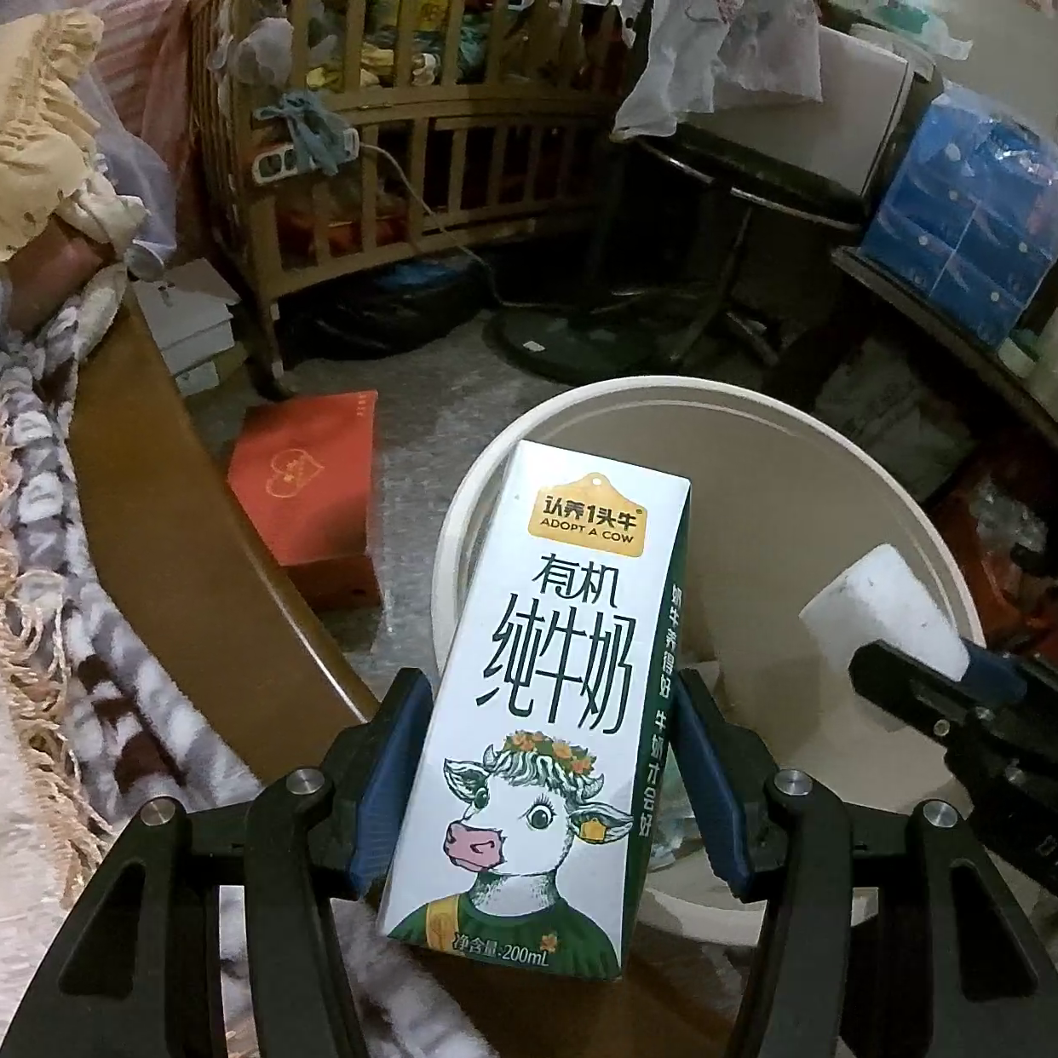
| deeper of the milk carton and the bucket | bucket |
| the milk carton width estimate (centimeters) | 4.6 |
